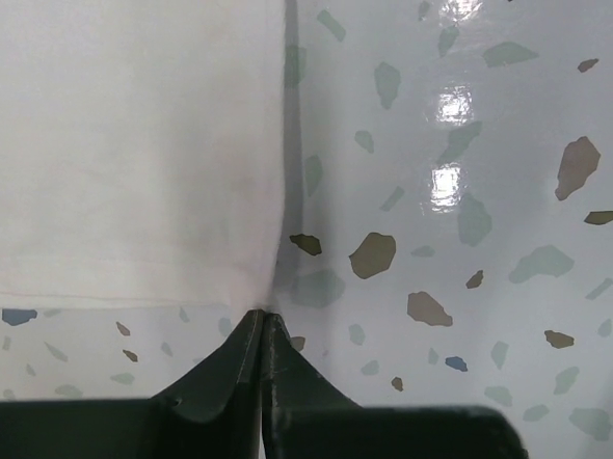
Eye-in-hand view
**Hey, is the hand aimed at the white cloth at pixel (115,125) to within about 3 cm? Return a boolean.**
false

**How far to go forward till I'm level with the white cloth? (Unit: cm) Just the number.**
5.3

